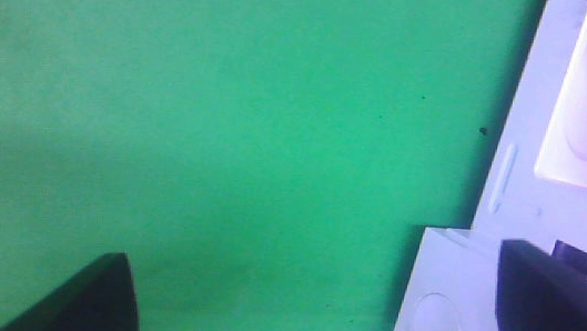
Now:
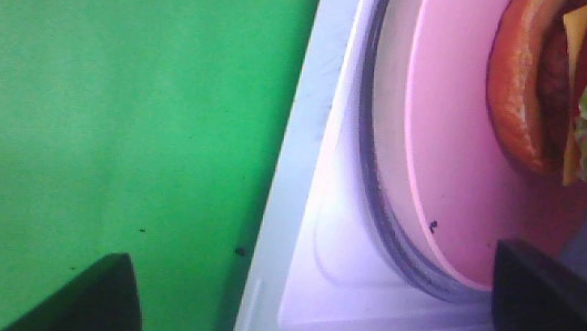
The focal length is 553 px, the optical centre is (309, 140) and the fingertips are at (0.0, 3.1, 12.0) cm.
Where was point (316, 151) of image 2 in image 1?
[575, 36]
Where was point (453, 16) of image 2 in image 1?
out of view
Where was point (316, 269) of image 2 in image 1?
[564, 139]
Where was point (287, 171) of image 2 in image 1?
[542, 57]
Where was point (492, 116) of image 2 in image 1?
out of view
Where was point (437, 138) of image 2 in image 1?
out of view
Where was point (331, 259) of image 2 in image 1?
[573, 134]
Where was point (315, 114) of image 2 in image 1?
[573, 7]
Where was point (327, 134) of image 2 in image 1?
[586, 21]
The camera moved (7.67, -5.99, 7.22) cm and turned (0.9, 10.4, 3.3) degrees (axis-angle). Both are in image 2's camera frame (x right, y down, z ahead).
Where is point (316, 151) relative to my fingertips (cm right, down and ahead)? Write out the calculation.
In image 1: (575, 36)
Lens distortion: small
Corrected for the turn = (575, 36) rotated by (-0.9, -10.4, -3.3) degrees = (454, 40)
Disparity in x = 454 − 316 = 138 px
Pixels from centre = 454 − 309 = 145 px
Depth = (focal length × move right − pixels from centre × move ahead) / disparity = (553 × 7.67 − 145 × 7.22) / 138 = (4241.51 − 1046.9) / 138 = 3194.61 / 138 = 23.1 cm
Right of the camera = (x − centre x) × depth / focal length = (316 − 309) × 23.1 / 553 = 0.3 cm
Down from the camera = (y − centre y) × depth / focal length = (151 − 140) × 23.1 / 553 = 0.5 cm
Offset = (right, down, depth) − fingertips = (0.3, 0.5, 23.1) − (0.0, 3.1, 12.0) = (0.3, -2.6, 11.1) cm
Between the fingers? no
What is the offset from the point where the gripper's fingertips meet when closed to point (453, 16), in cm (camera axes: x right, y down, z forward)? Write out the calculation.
In image 1: out of view, so can't triangulate
Depth ≈ 25.8 cm
Right of the camera = (x − centre x) × depth / focal length = (453 − 309) × 25.8 / 553 = 6.7 cm
Down from the camera = (y − centre y) × depth / focal length = (16 − 140) × 25.8 / 553 = -5.8 cm
Offset = (right, down, depth) − fingertips = (6.7, -5.8, 25.8) − (0.0, 3.1, 12.0) = (6.7, -8.9, 13.8) cm
Between the fingers? no
